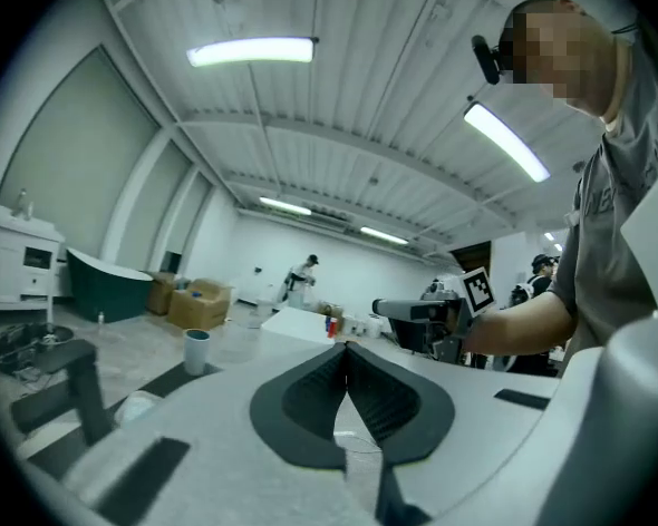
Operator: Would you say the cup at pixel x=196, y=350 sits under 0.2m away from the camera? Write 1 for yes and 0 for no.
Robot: 0
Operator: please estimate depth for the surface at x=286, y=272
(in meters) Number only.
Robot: 4.68
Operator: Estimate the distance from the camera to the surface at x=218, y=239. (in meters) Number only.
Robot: 3.99
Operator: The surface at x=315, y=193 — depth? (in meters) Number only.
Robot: 3.44
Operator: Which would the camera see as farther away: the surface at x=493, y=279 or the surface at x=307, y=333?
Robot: surface at x=493, y=279
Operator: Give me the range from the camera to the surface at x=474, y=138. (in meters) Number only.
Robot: 1.17
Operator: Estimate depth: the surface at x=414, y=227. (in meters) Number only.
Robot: 3.57
